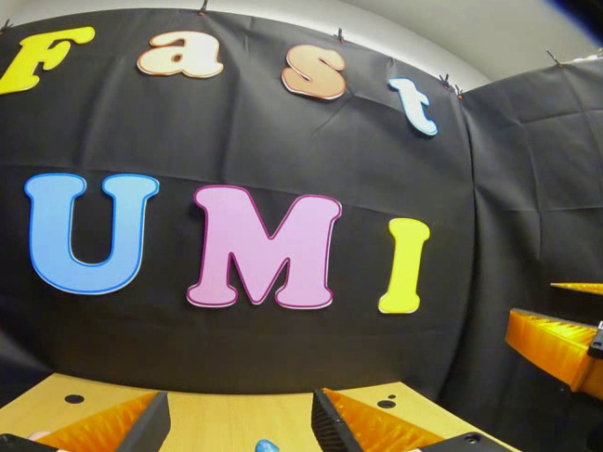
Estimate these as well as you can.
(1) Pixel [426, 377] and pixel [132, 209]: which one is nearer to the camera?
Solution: pixel [132, 209]
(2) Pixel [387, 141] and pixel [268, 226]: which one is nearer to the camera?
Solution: pixel [268, 226]
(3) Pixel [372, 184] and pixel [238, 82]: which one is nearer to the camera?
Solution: pixel [238, 82]
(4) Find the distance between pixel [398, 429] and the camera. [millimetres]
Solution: 89 millimetres
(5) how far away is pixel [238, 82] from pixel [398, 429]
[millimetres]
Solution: 827 millimetres
